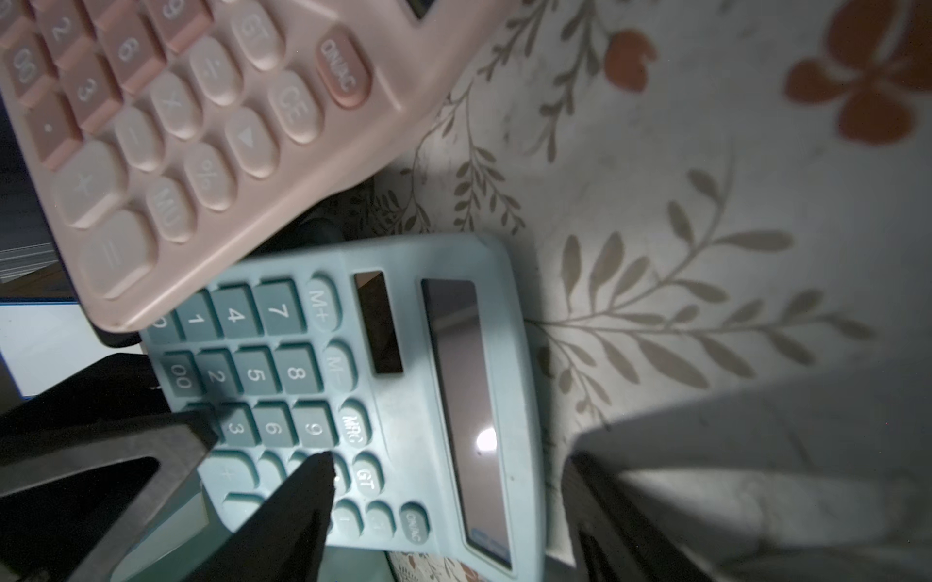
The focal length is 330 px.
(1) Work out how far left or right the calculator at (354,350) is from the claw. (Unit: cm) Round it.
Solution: Left by 3 centimetres.
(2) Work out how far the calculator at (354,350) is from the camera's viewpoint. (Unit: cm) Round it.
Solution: 11 centimetres.
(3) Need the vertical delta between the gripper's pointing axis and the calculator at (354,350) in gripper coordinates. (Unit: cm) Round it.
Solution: Up by 2 centimetres.
